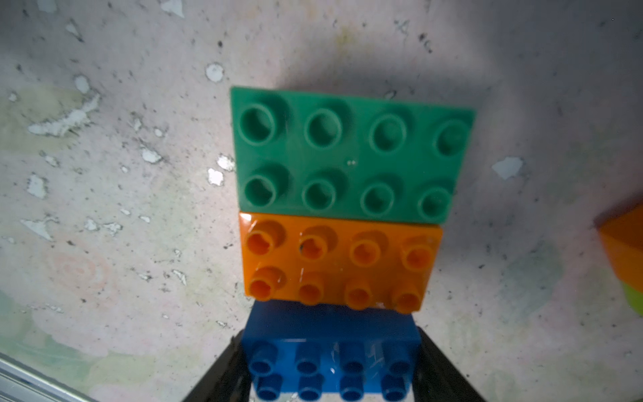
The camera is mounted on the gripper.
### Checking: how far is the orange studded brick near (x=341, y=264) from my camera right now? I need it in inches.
approximately 2.9 in

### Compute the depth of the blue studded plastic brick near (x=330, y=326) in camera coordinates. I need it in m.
approximately 0.083 m

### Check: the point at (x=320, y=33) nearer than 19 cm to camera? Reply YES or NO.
YES

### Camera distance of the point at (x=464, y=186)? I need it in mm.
approximately 103 mm

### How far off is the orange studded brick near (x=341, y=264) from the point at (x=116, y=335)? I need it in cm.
approximately 17.1 cm

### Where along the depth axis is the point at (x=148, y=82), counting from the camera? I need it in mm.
approximately 94 mm

